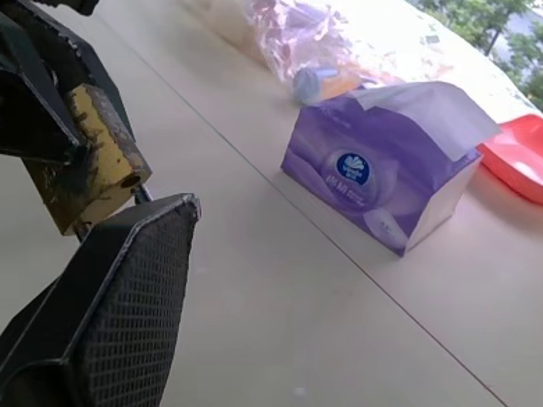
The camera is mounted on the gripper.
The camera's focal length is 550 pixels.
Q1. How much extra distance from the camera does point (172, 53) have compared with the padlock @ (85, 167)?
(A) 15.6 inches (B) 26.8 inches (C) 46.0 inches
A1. (A)

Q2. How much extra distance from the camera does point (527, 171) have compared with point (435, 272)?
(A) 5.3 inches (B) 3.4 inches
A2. (A)

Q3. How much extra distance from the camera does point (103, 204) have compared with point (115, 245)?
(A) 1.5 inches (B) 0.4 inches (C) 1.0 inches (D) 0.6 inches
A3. (A)

